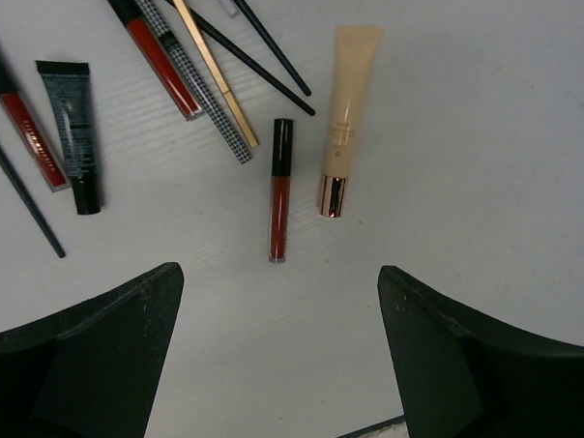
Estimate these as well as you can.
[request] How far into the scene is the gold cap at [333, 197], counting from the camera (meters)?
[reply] about 0.266 meters
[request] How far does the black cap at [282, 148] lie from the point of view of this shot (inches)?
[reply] about 10.1 inches
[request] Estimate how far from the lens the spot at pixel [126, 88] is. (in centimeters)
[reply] about 24.9 centimeters
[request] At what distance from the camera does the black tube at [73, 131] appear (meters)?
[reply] about 0.239 meters
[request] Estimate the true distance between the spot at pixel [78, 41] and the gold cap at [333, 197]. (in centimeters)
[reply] about 19.2 centimeters
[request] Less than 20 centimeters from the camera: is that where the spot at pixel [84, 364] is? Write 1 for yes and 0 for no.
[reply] 1
